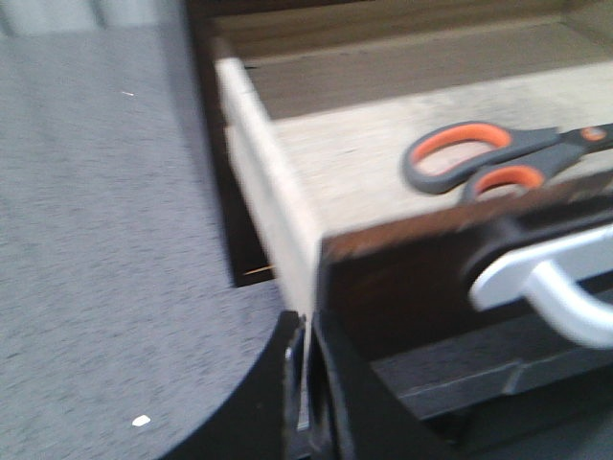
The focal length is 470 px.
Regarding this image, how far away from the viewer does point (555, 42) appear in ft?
1.25

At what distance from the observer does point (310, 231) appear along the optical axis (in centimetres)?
15.6

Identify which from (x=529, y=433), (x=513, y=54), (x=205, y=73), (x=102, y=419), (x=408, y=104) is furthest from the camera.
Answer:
(x=513, y=54)

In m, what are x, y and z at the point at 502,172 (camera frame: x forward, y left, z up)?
(0.256, -0.105, 0.021)

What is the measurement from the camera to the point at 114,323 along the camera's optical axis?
328mm

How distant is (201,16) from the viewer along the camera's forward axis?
21.9 cm

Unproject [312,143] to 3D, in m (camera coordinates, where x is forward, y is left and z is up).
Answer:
(0.285, -0.003, 0.041)

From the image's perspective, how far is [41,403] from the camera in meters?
0.29

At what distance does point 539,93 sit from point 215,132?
0.23 metres

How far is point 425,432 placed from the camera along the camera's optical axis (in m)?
0.07

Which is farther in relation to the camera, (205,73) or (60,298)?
(60,298)

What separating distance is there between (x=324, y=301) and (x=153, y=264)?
25.4 cm

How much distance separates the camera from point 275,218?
0.19 metres

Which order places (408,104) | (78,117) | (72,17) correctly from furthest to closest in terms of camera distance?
(72,17) → (78,117) → (408,104)

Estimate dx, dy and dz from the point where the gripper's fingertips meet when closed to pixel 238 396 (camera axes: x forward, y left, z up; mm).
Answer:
(-40, 11, 3)

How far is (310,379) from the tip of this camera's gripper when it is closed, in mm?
15

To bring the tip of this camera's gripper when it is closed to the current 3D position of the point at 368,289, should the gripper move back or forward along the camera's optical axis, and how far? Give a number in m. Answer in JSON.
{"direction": "forward", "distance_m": 0.031}

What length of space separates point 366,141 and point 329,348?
21.1cm

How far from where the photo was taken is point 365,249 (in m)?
0.13

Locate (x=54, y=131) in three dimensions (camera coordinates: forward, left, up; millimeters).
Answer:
(492, 261, 82)

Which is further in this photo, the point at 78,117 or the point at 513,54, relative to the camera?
the point at 78,117

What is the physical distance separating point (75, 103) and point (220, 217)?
0.33 m

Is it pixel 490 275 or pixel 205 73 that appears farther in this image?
pixel 205 73

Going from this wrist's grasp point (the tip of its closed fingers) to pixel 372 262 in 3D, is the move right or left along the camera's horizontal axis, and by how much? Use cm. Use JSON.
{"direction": "right", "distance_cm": 1.9}

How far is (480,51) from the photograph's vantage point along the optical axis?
36.6 centimetres

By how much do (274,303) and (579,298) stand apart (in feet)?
0.72

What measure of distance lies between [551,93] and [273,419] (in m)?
0.33
